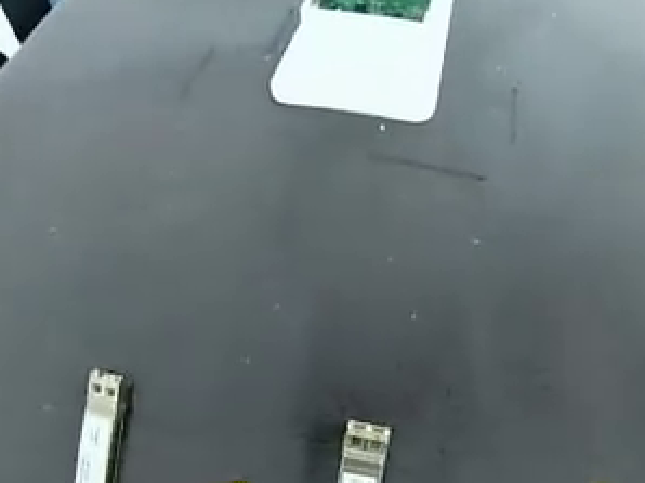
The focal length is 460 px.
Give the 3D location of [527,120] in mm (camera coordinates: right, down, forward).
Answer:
(99, -65, 209)

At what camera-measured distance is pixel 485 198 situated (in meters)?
0.186

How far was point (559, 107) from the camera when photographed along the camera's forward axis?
21.5 centimetres

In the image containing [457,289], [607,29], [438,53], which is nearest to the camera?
[457,289]

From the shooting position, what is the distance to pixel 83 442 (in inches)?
5.55

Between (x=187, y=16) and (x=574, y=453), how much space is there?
314 millimetres

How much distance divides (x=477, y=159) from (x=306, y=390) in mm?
125

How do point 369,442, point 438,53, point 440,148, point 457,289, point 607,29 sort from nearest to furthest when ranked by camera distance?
1. point 369,442
2. point 457,289
3. point 440,148
4. point 438,53
5. point 607,29

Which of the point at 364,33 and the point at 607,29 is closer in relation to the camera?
the point at 364,33

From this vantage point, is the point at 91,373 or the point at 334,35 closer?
the point at 91,373

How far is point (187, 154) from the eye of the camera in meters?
0.203

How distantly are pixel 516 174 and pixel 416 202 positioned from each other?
0.166 ft

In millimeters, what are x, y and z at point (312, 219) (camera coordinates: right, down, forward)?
(-4, -9, 183)

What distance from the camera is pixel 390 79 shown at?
0.218 meters

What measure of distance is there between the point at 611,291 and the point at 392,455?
0.379ft

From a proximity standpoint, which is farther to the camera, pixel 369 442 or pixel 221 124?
pixel 221 124

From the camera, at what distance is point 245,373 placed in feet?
0.510

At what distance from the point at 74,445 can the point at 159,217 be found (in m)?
0.098

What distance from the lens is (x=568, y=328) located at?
0.516ft

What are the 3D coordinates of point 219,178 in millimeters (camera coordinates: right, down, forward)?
(-45, -28, 195)

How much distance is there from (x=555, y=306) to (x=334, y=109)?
0.436 feet

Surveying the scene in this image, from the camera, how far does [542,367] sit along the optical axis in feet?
0.495

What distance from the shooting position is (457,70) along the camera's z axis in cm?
22.6
